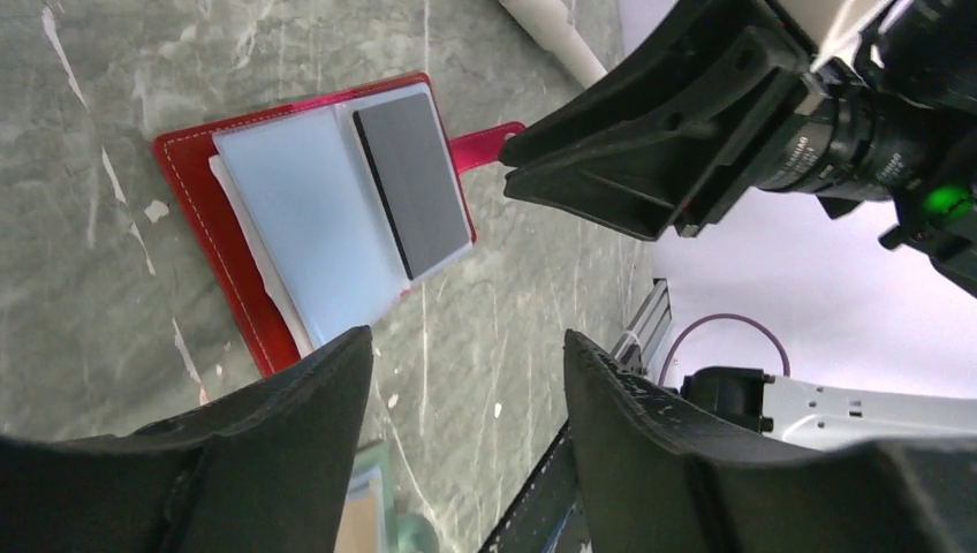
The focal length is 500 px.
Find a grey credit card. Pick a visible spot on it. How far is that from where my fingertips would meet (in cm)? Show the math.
Where the fingertips would meet: pixel (466, 338), depth ~ 14.9 cm
Grey credit card: pixel (401, 137), depth ~ 24.8 cm
Forward = object depth - fingertip depth = 24.8 - 14.9 = 9.9 cm
Right of the fingertips ~ -3.7 cm
Down from the fingertips ~ -8.8 cm
Total distance = sqrt(forward**2 + right**2 + down**2) = sqrt(9.9**2 + (-3.7)**2 + (-8.8)**2) = 13.8 cm
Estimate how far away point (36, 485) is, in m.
0.041
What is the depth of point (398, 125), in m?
0.246
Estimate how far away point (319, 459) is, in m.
0.099
